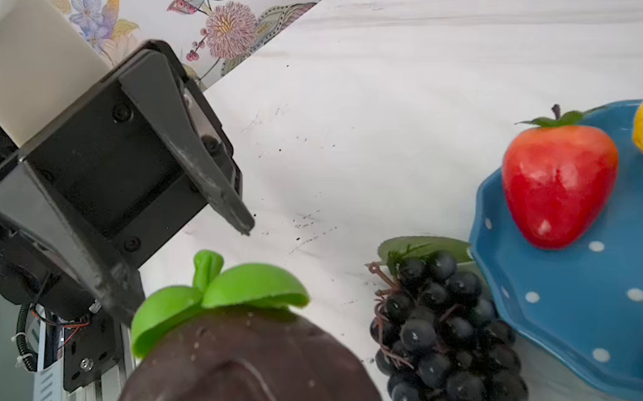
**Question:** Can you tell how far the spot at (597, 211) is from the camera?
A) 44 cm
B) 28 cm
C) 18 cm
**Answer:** B

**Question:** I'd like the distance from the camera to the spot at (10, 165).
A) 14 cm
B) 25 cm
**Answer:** A

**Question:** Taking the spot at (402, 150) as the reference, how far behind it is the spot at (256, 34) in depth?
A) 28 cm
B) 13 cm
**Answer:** A

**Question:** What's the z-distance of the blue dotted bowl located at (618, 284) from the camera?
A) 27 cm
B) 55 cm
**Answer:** A

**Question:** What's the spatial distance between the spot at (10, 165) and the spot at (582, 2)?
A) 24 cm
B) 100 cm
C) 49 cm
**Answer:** C

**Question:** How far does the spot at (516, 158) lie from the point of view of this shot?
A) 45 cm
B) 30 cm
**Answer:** B

